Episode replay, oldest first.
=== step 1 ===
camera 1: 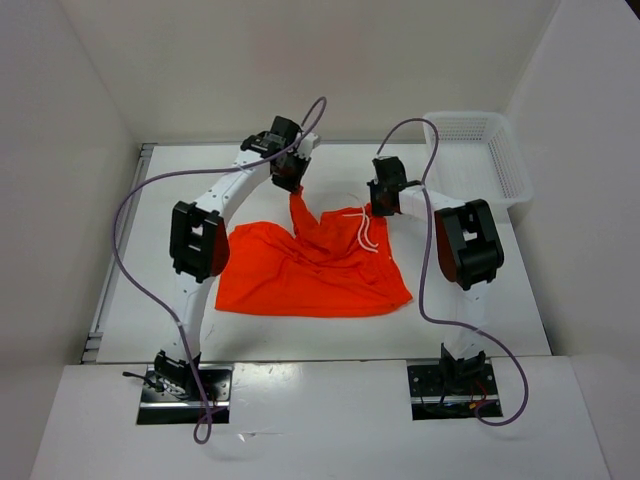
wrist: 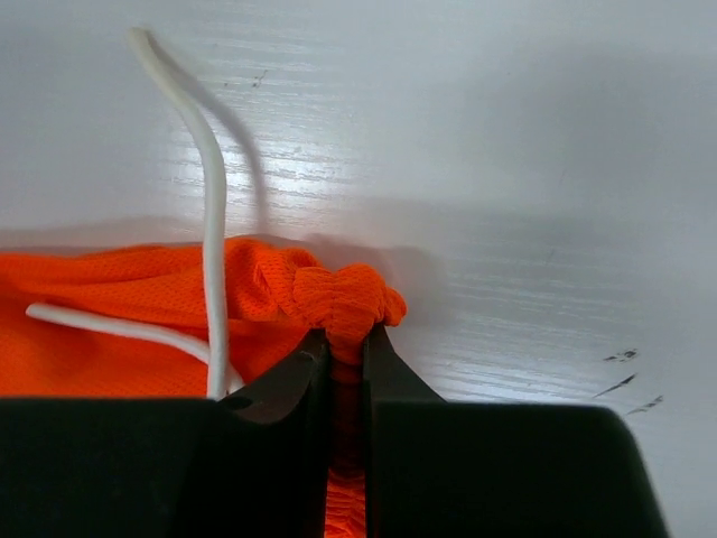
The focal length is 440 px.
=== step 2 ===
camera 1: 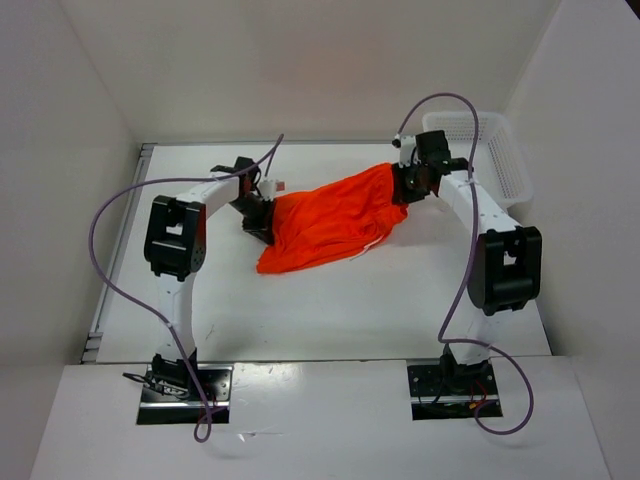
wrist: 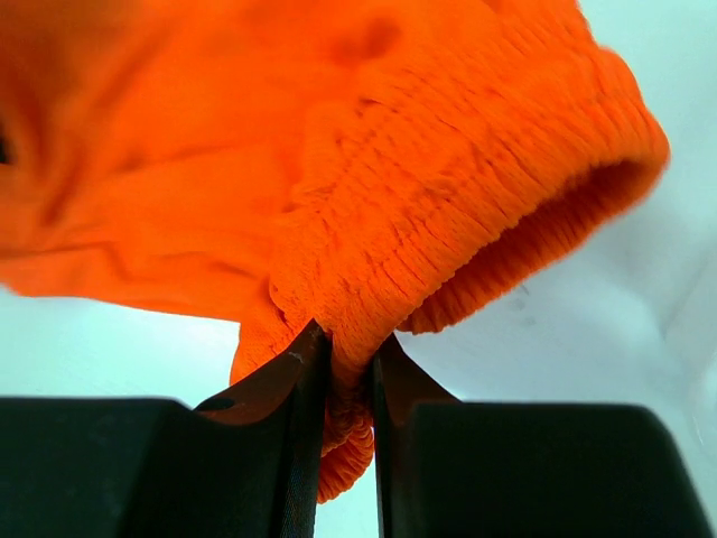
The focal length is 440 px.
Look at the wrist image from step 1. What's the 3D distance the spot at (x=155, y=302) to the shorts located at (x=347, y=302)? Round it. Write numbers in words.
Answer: three inches
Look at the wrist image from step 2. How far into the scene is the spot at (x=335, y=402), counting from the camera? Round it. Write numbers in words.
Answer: five inches
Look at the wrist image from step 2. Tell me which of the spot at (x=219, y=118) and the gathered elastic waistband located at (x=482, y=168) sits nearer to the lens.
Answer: the gathered elastic waistband located at (x=482, y=168)
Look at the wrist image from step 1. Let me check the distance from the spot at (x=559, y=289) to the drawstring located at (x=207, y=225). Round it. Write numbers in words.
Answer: five inches
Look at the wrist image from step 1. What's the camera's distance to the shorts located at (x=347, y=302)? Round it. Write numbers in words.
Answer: five inches
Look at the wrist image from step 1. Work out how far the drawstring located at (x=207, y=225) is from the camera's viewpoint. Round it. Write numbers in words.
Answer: six inches
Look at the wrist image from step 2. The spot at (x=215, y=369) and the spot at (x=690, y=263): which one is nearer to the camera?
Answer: the spot at (x=690, y=263)
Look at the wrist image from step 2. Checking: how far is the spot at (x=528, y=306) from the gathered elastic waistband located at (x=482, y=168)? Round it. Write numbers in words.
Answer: nine inches
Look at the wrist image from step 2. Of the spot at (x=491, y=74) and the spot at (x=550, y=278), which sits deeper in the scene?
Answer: the spot at (x=550, y=278)
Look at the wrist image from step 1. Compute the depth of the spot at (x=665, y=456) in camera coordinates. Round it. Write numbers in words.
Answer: six inches
